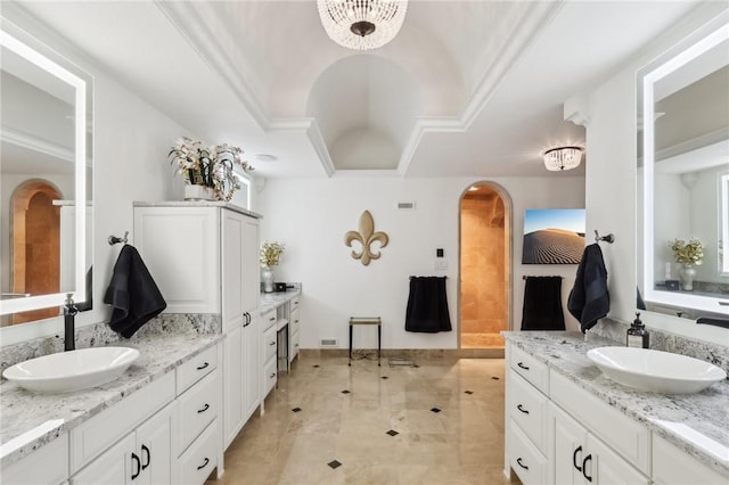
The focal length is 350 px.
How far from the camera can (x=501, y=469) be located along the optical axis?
2254 mm

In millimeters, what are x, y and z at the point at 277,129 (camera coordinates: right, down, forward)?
(-715, -930, 2873)

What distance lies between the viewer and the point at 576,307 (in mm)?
2025

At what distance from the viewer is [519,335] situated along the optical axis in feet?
7.18

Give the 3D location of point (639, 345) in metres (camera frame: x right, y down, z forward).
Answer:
(1.30, 0.49, 1.65)

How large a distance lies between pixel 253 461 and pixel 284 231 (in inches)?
112

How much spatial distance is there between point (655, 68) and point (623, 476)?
5.83 feet

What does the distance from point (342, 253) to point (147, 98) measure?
2.83 metres

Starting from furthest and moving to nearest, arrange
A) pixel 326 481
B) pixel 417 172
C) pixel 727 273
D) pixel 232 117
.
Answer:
pixel 417 172 → pixel 232 117 → pixel 326 481 → pixel 727 273

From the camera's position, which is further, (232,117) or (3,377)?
(232,117)

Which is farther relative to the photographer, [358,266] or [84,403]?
[358,266]

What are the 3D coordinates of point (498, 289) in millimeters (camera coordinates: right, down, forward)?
(2271, 802, 5941)

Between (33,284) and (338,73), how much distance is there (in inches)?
104

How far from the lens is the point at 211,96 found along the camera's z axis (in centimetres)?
222

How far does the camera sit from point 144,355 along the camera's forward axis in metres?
1.77

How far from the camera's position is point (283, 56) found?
105 inches

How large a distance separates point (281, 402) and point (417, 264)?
233 centimetres

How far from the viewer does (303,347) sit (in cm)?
462

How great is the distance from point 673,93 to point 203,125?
9.61 ft

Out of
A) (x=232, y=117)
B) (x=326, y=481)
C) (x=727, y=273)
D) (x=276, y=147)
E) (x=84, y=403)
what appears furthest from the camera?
(x=276, y=147)

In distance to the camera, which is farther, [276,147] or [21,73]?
[276,147]

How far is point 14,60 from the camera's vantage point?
58.4 inches

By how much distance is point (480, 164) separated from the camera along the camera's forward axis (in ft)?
13.0
